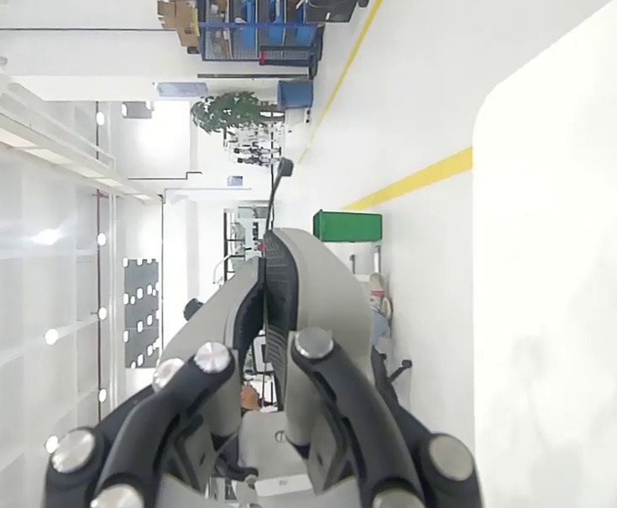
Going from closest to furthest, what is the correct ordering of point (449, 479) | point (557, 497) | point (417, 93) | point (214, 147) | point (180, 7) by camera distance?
point (449, 479), point (557, 497), point (417, 93), point (180, 7), point (214, 147)

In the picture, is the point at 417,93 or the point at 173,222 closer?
the point at 417,93

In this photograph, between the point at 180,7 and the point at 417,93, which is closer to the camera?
the point at 417,93

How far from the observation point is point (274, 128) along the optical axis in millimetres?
5794

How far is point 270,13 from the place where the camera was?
415.2 centimetres

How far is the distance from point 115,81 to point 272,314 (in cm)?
543.2

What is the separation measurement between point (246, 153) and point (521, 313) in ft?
21.860

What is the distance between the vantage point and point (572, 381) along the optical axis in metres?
0.351

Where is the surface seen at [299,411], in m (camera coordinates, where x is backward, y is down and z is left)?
(-0.091, 0.038, 0.003)

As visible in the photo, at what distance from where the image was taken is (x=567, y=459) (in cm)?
35.1

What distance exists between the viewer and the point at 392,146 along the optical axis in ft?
8.496

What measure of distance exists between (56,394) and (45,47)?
4855mm

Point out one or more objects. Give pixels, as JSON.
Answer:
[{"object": "black zip tie", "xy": [275, 195]}]

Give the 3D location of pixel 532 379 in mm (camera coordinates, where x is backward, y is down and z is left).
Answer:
(-395, 122, -212)

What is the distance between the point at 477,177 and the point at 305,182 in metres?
5.031

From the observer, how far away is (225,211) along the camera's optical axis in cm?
696.4

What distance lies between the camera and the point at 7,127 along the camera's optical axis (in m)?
4.135

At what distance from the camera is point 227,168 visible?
6961 millimetres
